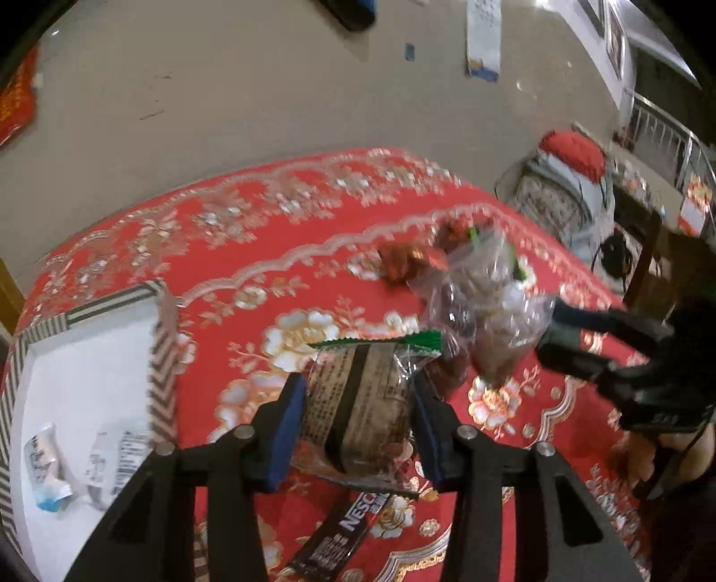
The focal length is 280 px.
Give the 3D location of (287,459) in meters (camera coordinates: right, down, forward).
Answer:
(-0.021, 0.048, 0.077)

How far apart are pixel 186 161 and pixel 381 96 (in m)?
0.443

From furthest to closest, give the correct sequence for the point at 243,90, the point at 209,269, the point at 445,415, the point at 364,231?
1. the point at 243,90
2. the point at 364,231
3. the point at 209,269
4. the point at 445,415

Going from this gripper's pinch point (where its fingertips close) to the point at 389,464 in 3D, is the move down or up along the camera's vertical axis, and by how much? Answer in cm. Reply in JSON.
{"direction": "down", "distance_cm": 2.2}

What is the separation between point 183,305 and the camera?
0.212m

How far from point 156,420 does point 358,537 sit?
0.409ft

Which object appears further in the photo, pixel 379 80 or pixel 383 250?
pixel 379 80

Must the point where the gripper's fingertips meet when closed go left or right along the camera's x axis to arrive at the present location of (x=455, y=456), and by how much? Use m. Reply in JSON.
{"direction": "right", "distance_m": 0.030}

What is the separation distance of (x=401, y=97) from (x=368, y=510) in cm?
74.3

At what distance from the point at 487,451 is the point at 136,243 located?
412 millimetres

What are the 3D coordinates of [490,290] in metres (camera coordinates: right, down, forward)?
(0.103, -0.013, 0.191)

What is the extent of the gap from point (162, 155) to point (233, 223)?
0.865ft

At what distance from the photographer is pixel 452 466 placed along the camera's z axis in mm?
64

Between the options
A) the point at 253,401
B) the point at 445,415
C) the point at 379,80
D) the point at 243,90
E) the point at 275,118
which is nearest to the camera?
the point at 445,415

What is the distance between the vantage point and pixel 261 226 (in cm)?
30.2

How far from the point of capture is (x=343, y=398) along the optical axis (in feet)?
0.332

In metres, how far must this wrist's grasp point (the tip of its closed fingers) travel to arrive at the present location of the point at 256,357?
0.090

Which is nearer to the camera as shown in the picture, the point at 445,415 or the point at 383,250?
the point at 445,415

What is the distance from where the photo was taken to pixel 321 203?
1.143 feet

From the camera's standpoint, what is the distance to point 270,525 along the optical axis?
0.111 m

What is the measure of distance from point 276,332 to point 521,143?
1.235 m

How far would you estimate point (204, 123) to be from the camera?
35.9 cm

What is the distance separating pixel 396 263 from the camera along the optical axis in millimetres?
237

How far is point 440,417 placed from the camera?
8.3cm

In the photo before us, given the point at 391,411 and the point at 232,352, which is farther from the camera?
the point at 232,352

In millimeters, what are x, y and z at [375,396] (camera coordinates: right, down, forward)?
(8, 33, 98)

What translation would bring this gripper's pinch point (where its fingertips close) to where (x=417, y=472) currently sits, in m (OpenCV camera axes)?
(0.038, 0.062, 0.008)
